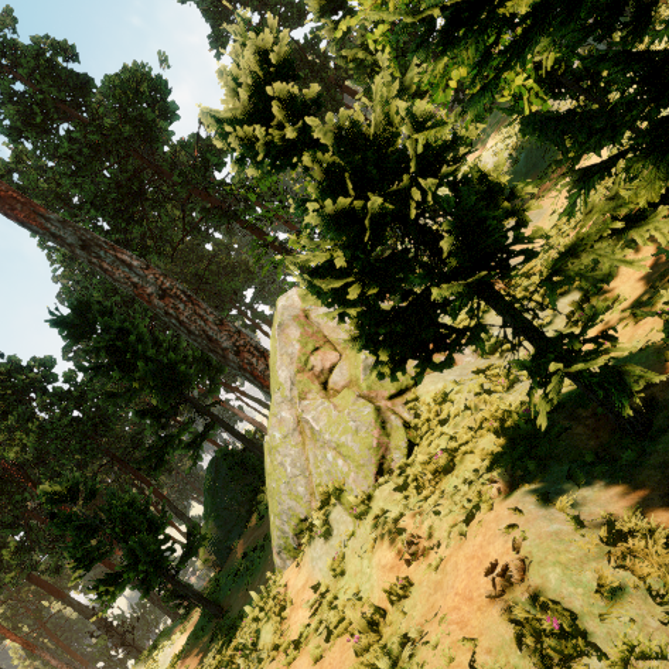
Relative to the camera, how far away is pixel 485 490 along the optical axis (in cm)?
642

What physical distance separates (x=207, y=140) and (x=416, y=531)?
45.6 m

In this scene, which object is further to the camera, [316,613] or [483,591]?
[316,613]

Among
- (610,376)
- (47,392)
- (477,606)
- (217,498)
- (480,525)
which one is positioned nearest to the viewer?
(610,376)

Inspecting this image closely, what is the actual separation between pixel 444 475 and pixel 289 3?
50520mm

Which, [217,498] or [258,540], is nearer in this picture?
[258,540]

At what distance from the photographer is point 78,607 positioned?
42.0 metres

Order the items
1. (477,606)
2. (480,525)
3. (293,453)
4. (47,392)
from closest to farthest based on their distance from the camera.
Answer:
(477,606) → (480,525) → (293,453) → (47,392)

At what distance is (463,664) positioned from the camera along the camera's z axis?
434 centimetres

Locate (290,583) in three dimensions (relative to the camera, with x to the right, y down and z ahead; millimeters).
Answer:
(-1020, 5628, 9749)

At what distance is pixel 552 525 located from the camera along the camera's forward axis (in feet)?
15.7

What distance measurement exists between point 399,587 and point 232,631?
11.4 metres

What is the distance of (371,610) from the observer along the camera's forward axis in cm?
602

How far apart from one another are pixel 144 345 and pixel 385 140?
19297mm

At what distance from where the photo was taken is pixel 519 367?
4.11m

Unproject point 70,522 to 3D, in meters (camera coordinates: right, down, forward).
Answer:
(-10.35, 7.35, 16.16)

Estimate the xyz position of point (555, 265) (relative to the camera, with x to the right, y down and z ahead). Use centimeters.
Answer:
(229, -70, 513)

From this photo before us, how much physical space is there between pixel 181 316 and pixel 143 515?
27.1 feet

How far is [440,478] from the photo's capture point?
7.65 metres

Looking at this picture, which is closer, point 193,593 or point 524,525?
point 524,525

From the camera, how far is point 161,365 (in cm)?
2061

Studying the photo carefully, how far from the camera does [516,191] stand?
582 cm

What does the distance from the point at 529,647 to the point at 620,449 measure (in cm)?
268
